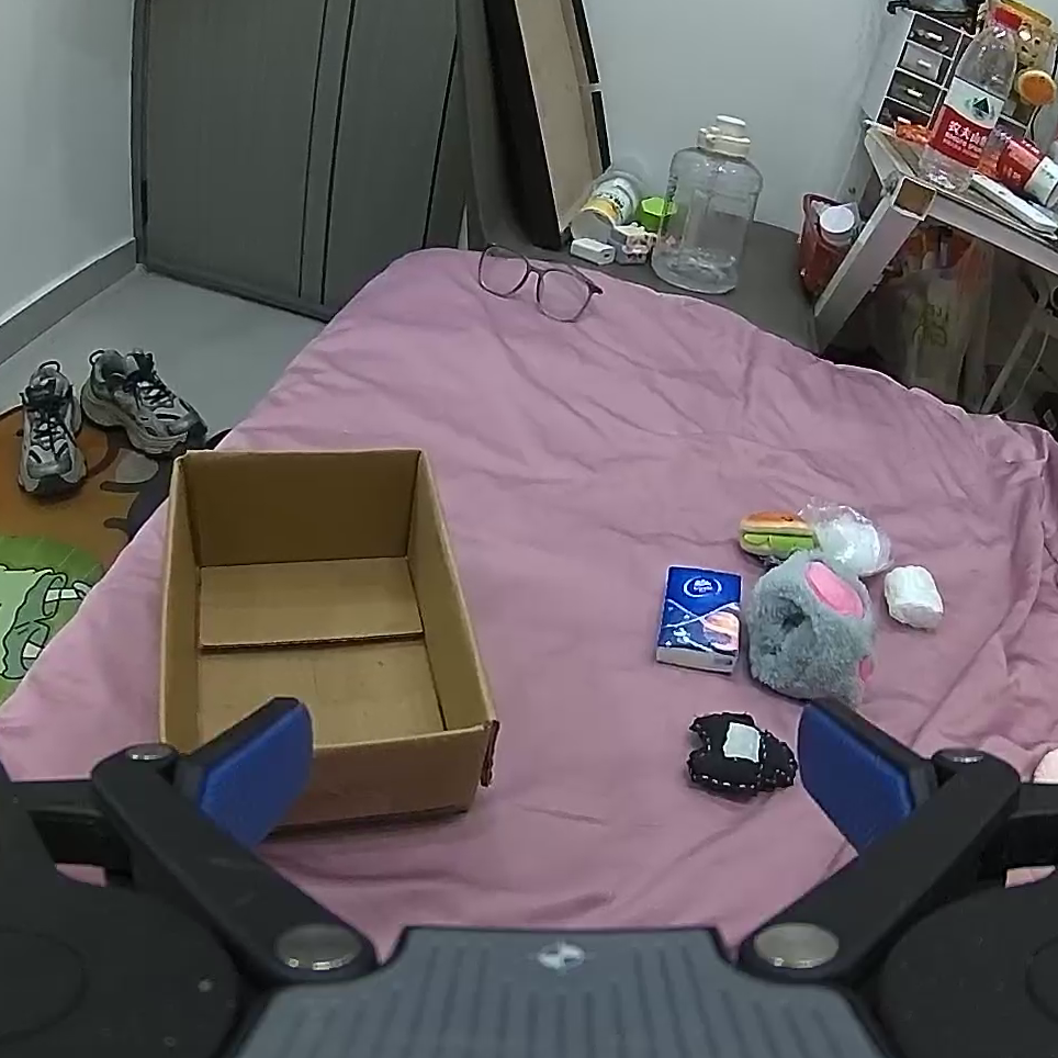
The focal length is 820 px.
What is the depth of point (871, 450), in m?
0.754
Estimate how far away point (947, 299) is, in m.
1.104
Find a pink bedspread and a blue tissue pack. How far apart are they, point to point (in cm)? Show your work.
Pink bedspread: pixel (606, 451), depth ≈ 68.4 cm
Blue tissue pack: pixel (704, 600), depth ≈ 54.3 cm
Offset in the image plane ≈ 12.4 cm
Depth offset = 68.4 - 54.3 = 14.1 cm
Distance = sqrt(offset in the image plane^2 + depth offset^2) = sqrt(12.4^2 + 14.1^2) = 18.8 cm
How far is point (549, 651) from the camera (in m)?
0.519
